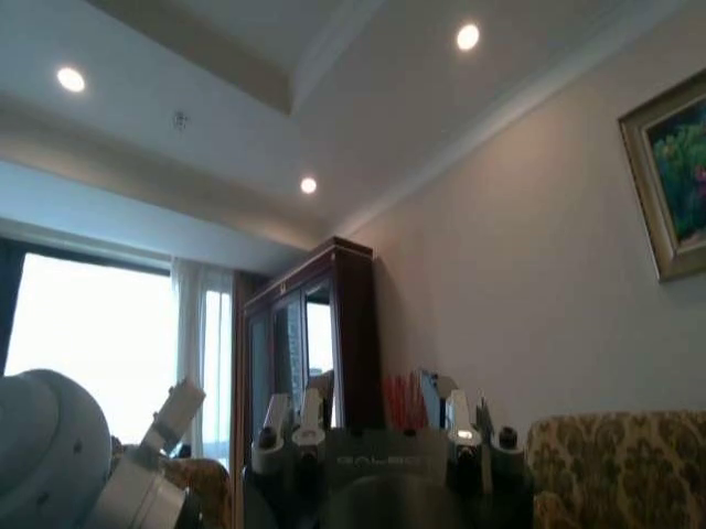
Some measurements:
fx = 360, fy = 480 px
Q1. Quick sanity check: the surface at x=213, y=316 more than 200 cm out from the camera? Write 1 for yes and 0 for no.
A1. 1

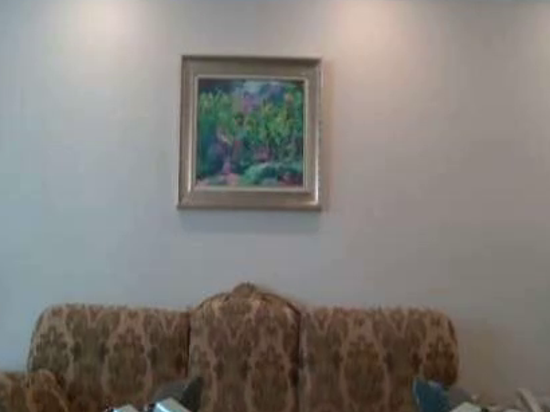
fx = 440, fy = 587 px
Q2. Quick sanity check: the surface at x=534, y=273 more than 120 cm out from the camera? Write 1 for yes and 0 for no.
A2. 1

